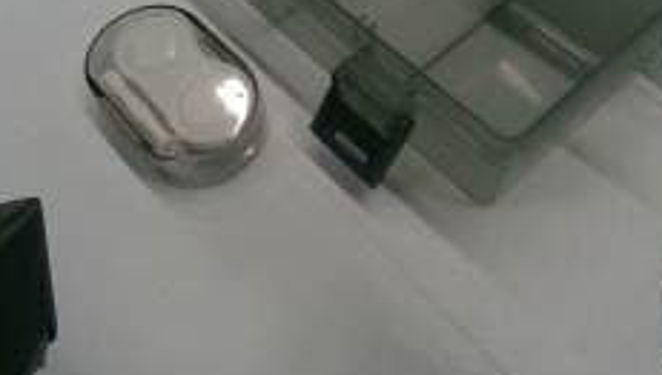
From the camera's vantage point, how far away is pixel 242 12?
0.713 feet

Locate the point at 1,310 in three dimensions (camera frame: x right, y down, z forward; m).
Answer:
(-0.040, 0.015, 0.074)

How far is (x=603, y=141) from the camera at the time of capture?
18.6 cm

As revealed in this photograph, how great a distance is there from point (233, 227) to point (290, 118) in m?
0.040

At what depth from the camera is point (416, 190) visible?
0.184 meters

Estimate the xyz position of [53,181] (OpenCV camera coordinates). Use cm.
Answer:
(-8.9, -0.2, 19.5)

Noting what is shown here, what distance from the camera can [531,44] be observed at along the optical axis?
20.2 cm

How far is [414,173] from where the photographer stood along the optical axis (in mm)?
186

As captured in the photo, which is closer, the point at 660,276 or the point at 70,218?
the point at 660,276

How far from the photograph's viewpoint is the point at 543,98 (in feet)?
0.635

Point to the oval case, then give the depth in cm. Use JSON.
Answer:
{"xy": [170, 95], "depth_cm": 18.4}

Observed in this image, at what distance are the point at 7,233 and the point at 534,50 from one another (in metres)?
0.170

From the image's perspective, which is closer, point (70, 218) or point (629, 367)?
point (629, 367)

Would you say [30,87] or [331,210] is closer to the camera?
[331,210]

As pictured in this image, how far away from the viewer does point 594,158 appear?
0.184 m

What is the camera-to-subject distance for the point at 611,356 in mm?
161

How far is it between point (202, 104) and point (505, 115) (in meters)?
0.091

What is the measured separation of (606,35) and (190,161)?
12.7 centimetres
